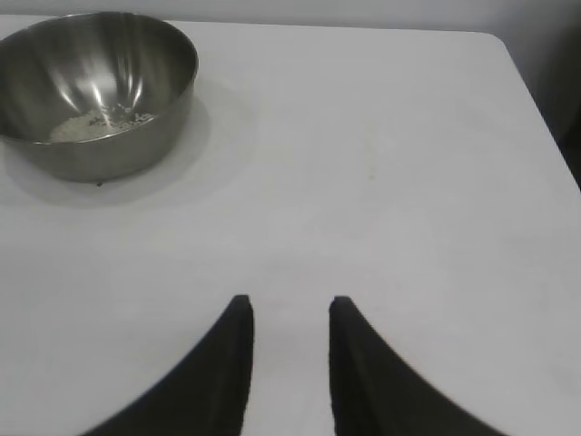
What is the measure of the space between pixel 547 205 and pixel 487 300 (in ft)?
0.44

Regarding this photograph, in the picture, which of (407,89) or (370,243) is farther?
(407,89)

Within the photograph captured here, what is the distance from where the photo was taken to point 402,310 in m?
0.37

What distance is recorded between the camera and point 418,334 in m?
0.36

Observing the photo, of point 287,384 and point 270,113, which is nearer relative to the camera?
point 287,384

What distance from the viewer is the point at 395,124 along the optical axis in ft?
1.75

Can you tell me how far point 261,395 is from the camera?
32.8 cm

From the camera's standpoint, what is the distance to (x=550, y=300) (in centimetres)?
38.2

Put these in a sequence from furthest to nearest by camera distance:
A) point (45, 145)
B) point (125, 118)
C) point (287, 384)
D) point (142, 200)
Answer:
1. point (125, 118)
2. point (142, 200)
3. point (45, 145)
4. point (287, 384)

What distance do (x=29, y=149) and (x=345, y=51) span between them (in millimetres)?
415

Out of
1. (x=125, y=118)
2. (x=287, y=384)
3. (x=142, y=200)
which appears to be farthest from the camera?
(x=125, y=118)

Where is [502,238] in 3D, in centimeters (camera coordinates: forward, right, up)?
(42.3, 18.8, -2.7)

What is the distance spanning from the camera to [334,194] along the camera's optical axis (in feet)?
1.50

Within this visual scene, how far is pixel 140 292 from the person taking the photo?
38.3 cm

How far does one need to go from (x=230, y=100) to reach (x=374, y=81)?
0.18 metres

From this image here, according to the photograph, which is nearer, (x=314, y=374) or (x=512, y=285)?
(x=314, y=374)

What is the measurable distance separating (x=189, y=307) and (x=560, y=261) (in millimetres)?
318

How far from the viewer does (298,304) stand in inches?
14.80

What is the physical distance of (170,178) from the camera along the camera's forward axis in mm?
472

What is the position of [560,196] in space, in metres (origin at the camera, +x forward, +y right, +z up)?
(0.458, 0.260, 0.011)

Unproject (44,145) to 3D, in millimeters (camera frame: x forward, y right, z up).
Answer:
(387, -205, 51)

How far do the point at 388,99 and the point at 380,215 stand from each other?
0.19 m

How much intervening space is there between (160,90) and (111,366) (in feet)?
1.05
